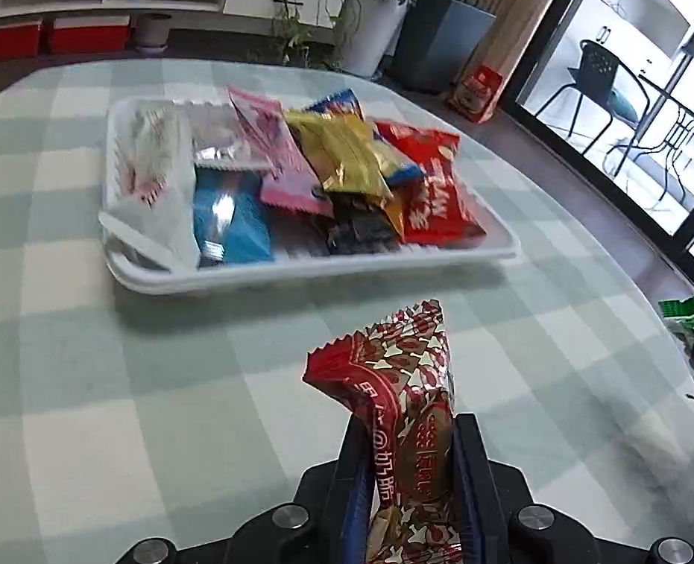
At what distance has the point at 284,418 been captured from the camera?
198 millimetres

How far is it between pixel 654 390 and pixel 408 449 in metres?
0.302

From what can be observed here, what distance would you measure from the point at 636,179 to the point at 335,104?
2.952 meters

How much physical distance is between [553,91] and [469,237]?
2.757 metres

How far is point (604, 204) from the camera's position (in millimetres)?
2055

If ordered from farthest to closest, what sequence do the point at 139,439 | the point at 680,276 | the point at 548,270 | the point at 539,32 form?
1. the point at 539,32
2. the point at 680,276
3. the point at 548,270
4. the point at 139,439

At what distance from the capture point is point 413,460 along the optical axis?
10.0cm

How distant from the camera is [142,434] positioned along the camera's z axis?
0.171 meters

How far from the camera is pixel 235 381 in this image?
20.4 centimetres

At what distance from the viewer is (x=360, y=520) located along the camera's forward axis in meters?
0.082

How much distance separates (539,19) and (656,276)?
1.516m

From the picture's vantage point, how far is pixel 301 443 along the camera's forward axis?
0.191m

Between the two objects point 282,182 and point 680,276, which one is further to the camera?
point 680,276

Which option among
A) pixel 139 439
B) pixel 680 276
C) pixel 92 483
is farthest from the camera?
pixel 680 276

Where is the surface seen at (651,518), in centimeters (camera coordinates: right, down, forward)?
(17.8, 14.1, 20.3)

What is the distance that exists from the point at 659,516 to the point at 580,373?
0.114 meters

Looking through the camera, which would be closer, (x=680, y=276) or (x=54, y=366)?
(x=54, y=366)

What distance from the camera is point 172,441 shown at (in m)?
0.173

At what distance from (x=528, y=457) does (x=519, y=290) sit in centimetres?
14.6

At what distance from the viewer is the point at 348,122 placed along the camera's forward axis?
32.8 centimetres

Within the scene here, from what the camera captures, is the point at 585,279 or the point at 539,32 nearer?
the point at 585,279

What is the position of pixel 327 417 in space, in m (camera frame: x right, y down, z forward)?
(-0.010, 0.062, 0.205)

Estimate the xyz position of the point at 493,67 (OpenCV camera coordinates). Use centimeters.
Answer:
(75.4, -118.4, 222.6)
